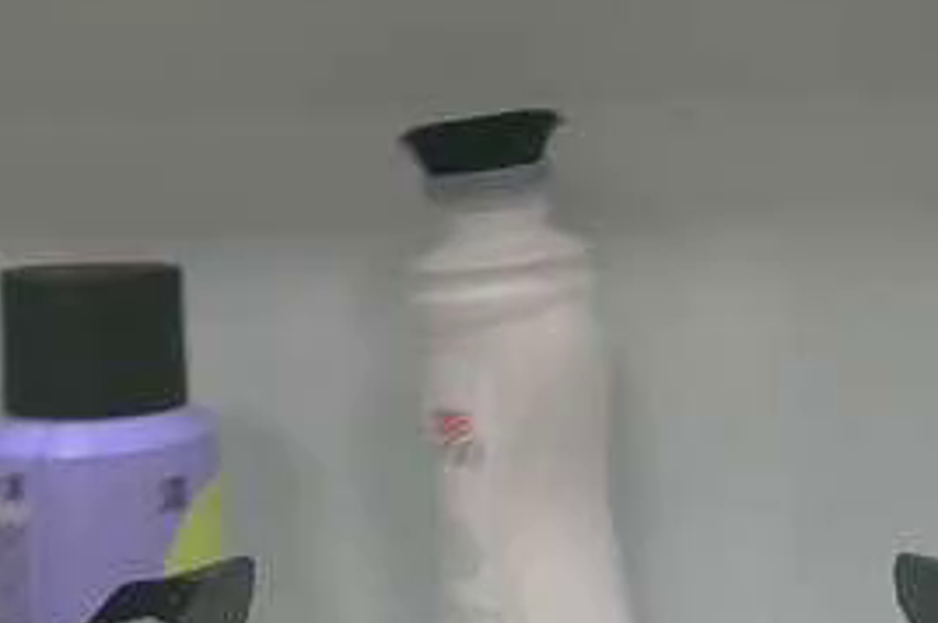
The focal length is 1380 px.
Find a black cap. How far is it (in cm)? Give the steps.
Position in the image: (92, 334)
Edge pixels: (1, 345), (183, 337)
Apparent size = sqrt((183 - 1)^2 + (345 - 337)^2) = 182 px
Actual size: about 3.2 cm
Depth = focal length * actual size / apparent size = 1380 * 3.2 / 182 = 24.3 cm
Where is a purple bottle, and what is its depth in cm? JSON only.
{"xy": [99, 460], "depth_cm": 23.9}
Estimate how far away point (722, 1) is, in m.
0.31
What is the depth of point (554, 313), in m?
0.30
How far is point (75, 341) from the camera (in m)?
0.24
